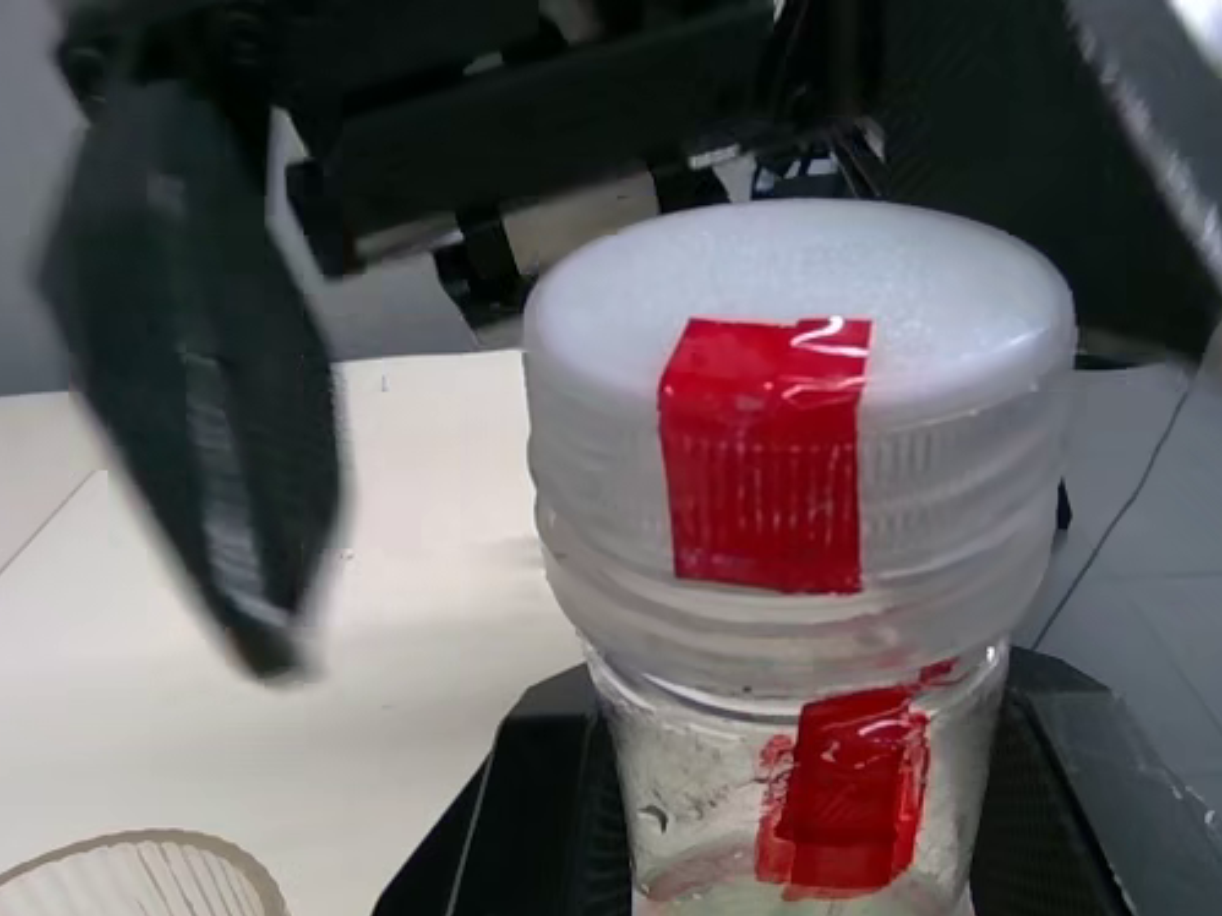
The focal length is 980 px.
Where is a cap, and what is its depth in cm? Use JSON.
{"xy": [799, 417], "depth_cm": 5.4}
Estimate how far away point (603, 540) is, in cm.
6.1
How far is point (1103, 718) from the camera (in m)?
0.070
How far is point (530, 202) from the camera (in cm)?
11.3
